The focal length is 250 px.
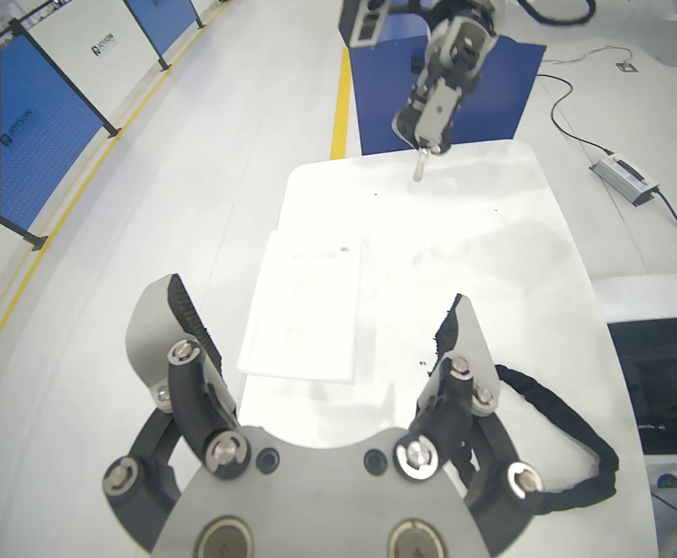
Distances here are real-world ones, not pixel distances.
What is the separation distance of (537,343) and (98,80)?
13.316 ft

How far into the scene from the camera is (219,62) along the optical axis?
2853 mm

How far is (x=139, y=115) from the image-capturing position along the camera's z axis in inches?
106.23

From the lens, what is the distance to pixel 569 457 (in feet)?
1.005

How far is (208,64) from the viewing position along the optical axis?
9.519 feet

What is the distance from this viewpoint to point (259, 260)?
1.357 meters

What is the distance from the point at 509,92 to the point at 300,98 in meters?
1.930

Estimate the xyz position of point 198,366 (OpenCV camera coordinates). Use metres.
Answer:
(-0.038, 0.025, 0.075)

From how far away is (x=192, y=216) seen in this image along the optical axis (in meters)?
1.655

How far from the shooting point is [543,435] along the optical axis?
32.7 centimetres

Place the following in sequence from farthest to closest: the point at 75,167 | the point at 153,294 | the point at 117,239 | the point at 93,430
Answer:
1. the point at 75,167
2. the point at 117,239
3. the point at 93,430
4. the point at 153,294

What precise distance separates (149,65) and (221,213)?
10.465 feet

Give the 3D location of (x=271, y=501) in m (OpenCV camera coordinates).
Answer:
(-0.011, 0.046, 0.052)

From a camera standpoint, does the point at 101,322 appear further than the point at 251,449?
Yes

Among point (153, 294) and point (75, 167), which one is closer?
point (153, 294)

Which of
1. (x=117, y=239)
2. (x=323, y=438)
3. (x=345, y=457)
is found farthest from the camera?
(x=117, y=239)

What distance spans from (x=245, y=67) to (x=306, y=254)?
316.6 cm

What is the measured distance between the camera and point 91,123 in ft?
7.824

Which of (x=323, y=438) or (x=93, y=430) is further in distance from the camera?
(x=93, y=430)

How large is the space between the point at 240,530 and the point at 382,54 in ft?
2.438

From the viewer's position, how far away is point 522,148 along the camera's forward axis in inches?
22.13

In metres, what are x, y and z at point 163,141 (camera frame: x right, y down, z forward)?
(-1.473, -1.306, 2.247)

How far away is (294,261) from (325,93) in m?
2.077
